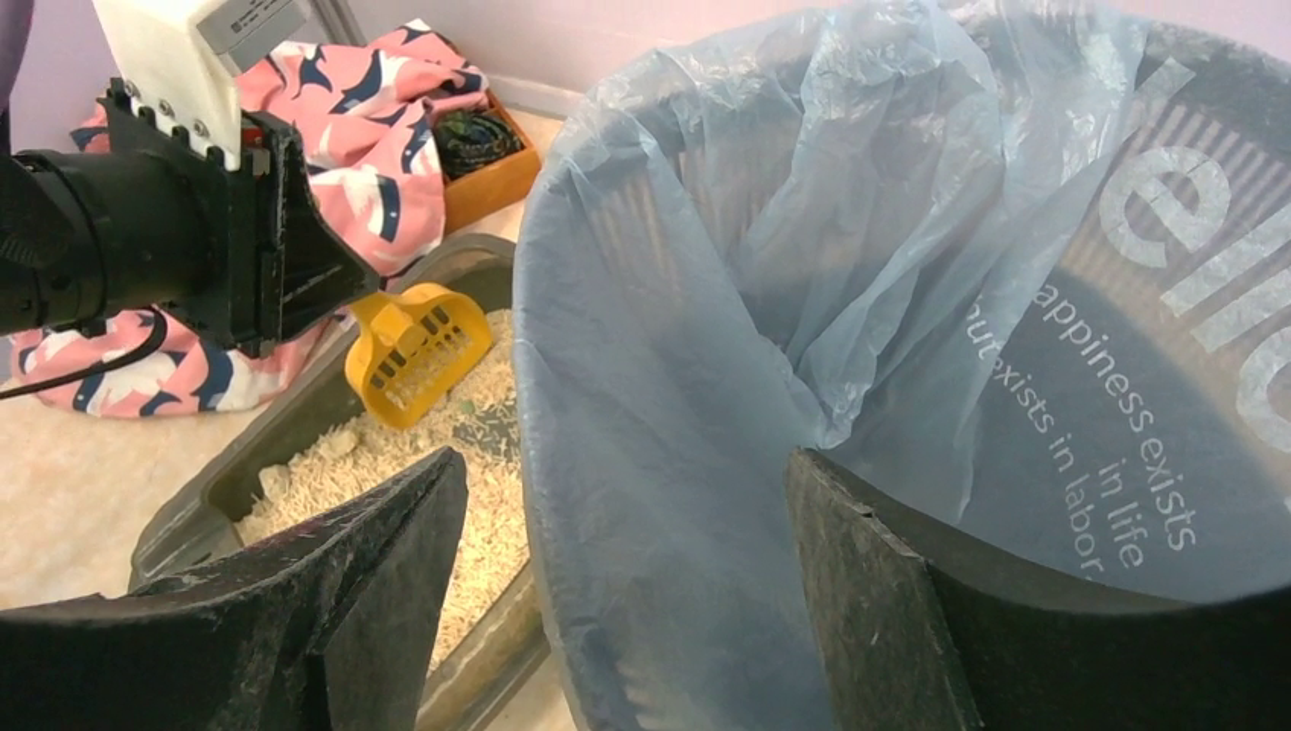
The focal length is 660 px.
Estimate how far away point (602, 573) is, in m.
0.142
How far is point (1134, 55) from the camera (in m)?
0.214
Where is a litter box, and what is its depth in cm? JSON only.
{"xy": [191, 533], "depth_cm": 41.0}
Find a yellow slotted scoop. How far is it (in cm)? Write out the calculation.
Location: (423, 341)
Edge pixels: (357, 391), (455, 293)
Span in pixels = sqrt((455 - 357)^2 + (391 - 293)^2) = 139 px
Real span: about 8.6 cm
Distance = focal length * real span / span in pixels = 660 * 8.6 / 139 = 40.8 cm
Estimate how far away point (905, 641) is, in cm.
8.6
